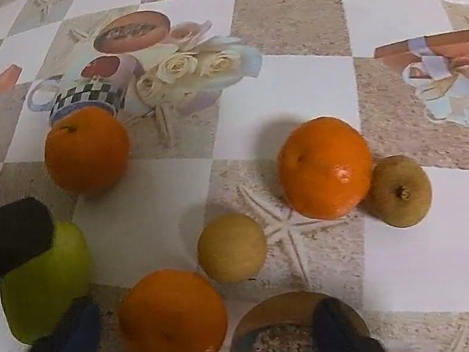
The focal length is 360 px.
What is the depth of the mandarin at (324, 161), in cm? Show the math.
Physical size ~ 3.6 cm
Endpoints: (324, 117), (324, 219)
Size in the image = 219 - 117 = 102 px
Depth = focal length * physical size / size in the image = 360 * 3.6 / 102 = 12.7 cm
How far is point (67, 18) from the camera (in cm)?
23.9
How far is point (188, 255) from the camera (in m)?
0.149
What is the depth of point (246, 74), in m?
0.174
